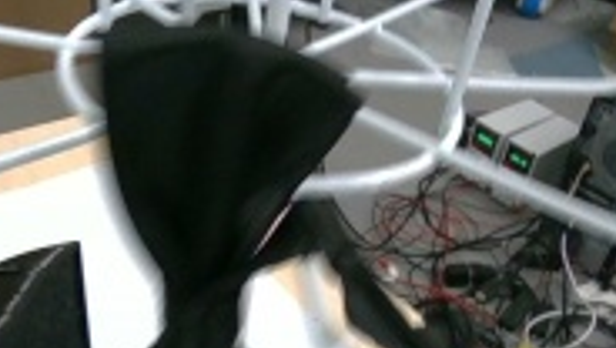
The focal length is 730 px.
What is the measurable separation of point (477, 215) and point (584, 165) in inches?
10.36

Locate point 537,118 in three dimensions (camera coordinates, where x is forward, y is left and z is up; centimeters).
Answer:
(176.9, -54.3, 12.6)

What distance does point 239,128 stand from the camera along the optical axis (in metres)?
0.095

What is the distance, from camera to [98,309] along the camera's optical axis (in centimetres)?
38.7

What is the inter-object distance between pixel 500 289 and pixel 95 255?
1159mm

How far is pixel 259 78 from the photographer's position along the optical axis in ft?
0.307

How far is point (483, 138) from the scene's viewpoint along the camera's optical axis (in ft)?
5.677

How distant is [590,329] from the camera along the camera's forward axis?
1.439m

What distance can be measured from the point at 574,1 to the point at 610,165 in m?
1.753

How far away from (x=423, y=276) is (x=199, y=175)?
4.614 feet

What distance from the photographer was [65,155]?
1.661ft

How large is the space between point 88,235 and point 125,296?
0.192 feet

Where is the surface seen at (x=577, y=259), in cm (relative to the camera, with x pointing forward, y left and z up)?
(153.6, -56.6, -18.2)

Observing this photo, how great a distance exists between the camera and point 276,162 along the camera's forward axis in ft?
0.320

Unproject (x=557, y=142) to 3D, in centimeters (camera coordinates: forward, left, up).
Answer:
(167.7, -56.1, 6.7)

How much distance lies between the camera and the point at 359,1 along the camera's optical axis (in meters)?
2.665

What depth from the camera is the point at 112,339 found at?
370 mm
